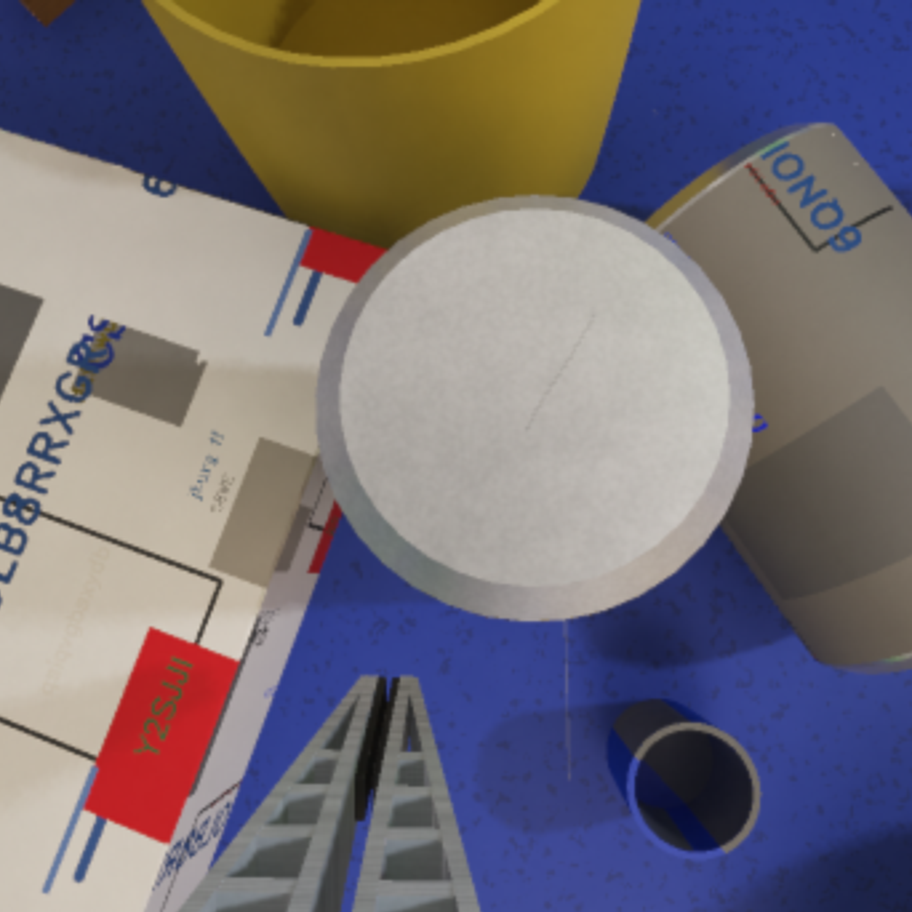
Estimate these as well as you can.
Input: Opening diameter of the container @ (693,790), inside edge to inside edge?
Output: 2.7 cm
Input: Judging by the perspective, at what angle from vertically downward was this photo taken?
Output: 11°
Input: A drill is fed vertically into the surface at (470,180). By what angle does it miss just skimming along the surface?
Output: 1°
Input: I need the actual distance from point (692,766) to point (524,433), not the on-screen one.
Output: 15.5 cm
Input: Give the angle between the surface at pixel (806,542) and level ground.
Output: 58°
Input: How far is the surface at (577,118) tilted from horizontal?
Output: 88°
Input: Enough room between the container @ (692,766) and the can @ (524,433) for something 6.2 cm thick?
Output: no
